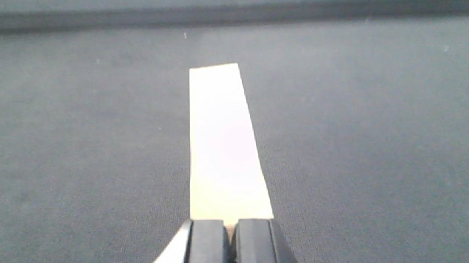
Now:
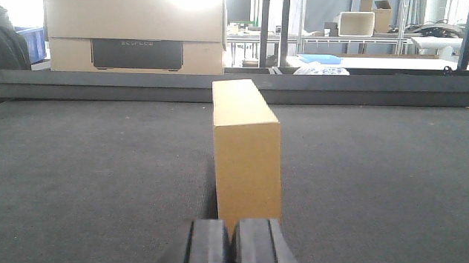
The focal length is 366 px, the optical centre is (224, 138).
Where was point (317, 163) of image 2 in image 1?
[317, 130]
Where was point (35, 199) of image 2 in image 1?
[7, 217]
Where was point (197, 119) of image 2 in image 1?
[179, 59]
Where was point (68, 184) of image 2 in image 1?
[40, 187]
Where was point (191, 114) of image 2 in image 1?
[172, 50]
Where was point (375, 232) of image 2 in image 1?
[378, 247]
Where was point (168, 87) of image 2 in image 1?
[141, 9]
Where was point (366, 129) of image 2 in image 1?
[372, 63]
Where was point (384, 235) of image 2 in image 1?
[388, 252]
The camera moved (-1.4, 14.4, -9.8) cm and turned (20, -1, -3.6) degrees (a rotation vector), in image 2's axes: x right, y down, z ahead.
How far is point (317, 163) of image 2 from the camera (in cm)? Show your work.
Same point in image 1: (317, 130)
Lens distortion: small
With the camera's turn undone = (317, 130) rotated by (-20, 1, 3.6) degrees = (326, 269)
Shift in y = 269 - 163 = 106 px
Pixels from centre = 269 - 138 = 131 px
Depth = (focal length × move down - pixels from centre × move ahead) / shift = (366 × 14.4 - 131 × (-9.8)) / 106 = (5270.4 - (-1283.8)) / 106 = 6554.2 / 106 = 61.8 cm
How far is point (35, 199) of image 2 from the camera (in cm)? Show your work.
Same point in image 1: (7, 217)
Lens distortion: small
With the camera's turn undone = (7, 217) rotated by (-20, 1, 3.6) degrees = (-25, 350)
Shift in y = 350 - 199 = 151 px
Pixels from centre = 350 - 138 = 212 px
Depth = (focal length × move down - pixels from centre × move ahead) / shift = (366 × 14.4 - 212 × (-9.8)) / 151 = (5270.4 - (-2077.6)) / 151 = 7348 / 151 = 48.7 cm
